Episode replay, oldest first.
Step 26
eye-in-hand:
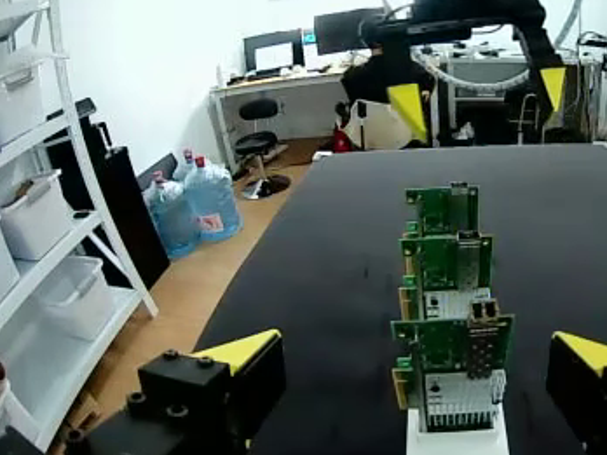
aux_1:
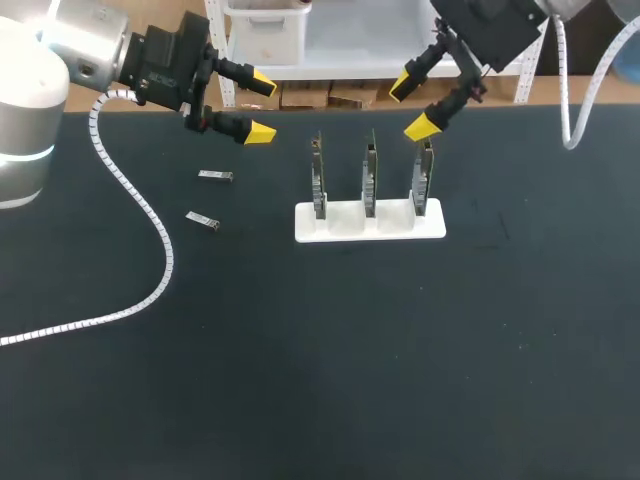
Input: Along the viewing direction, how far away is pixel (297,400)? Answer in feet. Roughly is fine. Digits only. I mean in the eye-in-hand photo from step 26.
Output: 1
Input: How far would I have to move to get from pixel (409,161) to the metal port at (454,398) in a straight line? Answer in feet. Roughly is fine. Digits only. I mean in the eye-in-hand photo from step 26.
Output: 2
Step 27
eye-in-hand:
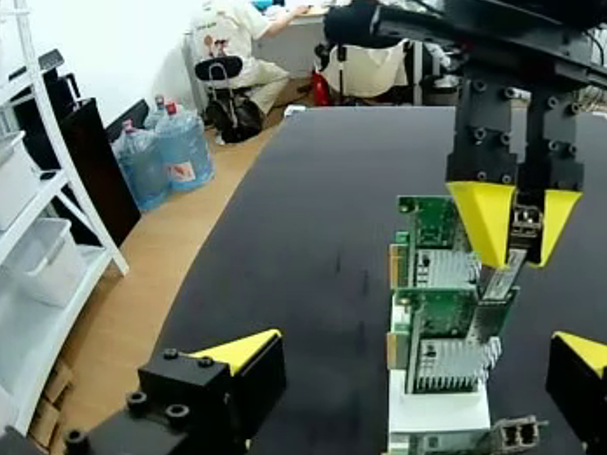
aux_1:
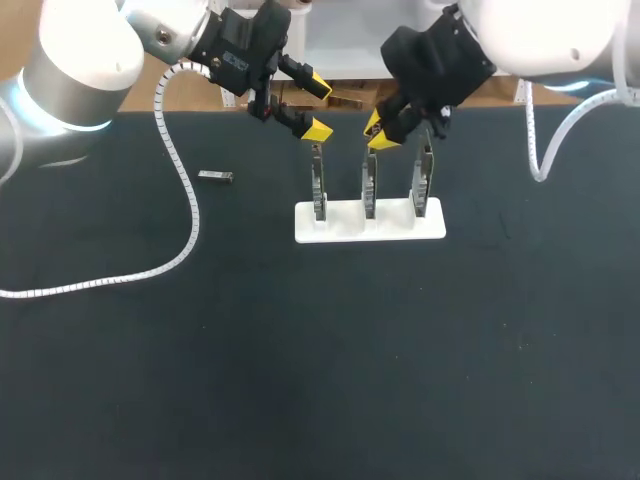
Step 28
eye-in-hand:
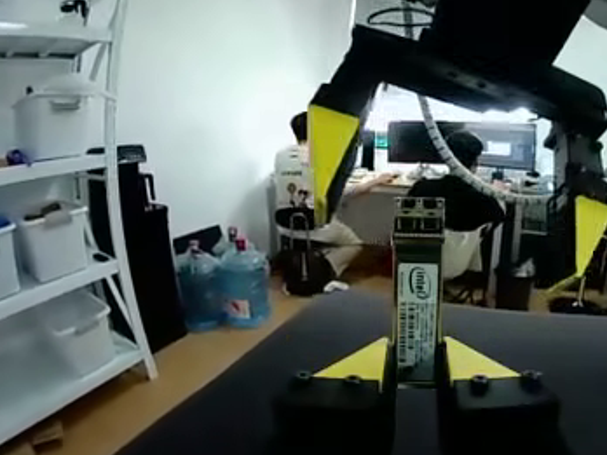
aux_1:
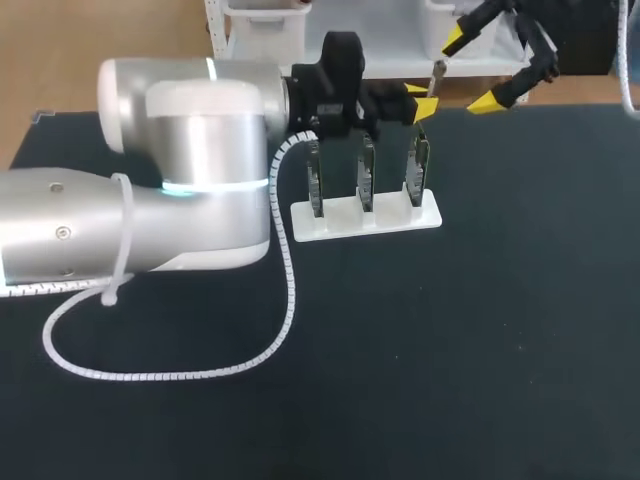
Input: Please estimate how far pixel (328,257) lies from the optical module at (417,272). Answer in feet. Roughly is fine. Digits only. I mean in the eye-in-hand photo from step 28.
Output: 8
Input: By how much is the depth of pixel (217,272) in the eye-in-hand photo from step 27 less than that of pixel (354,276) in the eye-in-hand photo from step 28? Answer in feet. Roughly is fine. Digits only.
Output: 7
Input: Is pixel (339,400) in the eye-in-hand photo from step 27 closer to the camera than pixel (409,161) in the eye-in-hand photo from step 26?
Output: yes
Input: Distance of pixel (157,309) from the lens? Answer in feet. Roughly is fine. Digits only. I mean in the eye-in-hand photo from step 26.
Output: 6
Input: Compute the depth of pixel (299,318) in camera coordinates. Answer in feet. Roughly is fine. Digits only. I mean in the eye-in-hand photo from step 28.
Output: 2
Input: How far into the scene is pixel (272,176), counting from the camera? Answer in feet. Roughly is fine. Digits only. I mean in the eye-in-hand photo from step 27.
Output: 2
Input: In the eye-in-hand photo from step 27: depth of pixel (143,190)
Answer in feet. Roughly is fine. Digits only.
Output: 6
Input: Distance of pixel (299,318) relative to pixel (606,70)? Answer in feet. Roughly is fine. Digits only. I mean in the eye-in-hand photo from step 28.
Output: 10
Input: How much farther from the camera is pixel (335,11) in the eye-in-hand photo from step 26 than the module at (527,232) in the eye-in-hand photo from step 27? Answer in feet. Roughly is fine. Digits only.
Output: 8
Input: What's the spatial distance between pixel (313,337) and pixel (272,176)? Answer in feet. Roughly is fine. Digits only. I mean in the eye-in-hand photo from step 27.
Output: 1
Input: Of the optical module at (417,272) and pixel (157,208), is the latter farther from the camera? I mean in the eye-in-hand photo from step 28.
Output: yes
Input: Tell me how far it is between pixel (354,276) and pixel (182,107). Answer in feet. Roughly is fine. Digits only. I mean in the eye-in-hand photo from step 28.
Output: 6
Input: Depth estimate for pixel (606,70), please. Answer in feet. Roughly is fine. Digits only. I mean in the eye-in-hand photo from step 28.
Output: 6
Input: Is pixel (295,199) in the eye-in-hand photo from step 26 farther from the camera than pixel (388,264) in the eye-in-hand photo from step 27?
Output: yes
